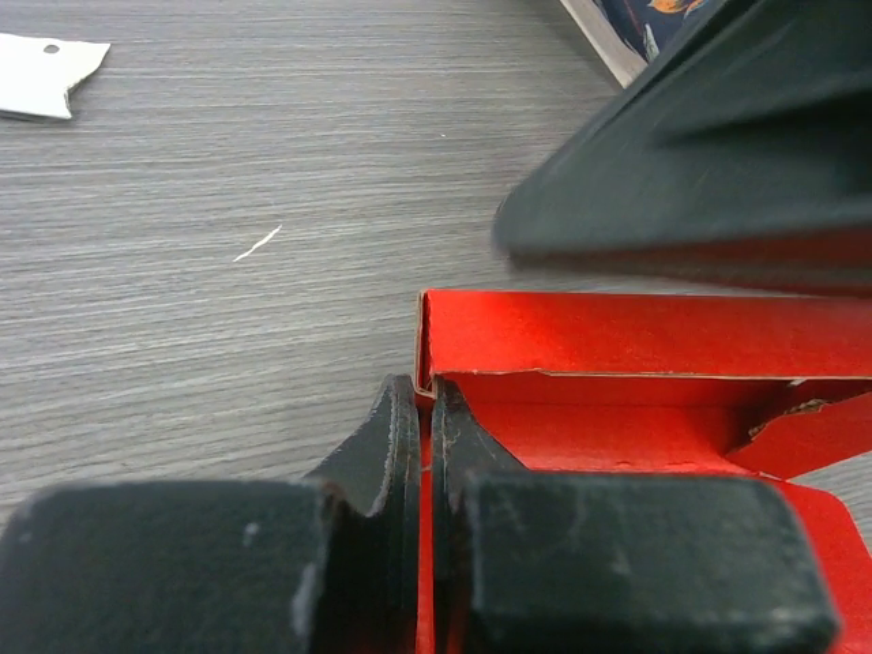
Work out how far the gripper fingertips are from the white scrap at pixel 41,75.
Something like 249 mm.
